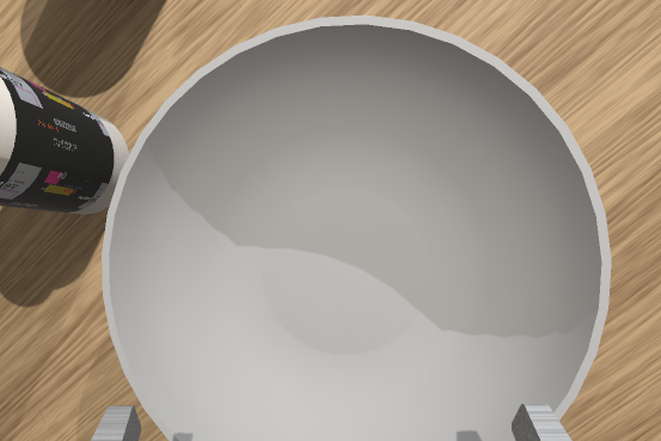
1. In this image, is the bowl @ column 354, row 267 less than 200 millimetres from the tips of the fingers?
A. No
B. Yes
B.
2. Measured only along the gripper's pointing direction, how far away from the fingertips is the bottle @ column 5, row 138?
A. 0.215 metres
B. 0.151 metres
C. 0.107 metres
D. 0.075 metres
D.
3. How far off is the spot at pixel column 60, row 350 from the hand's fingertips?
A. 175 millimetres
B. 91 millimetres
A.
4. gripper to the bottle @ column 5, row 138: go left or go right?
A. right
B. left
B.
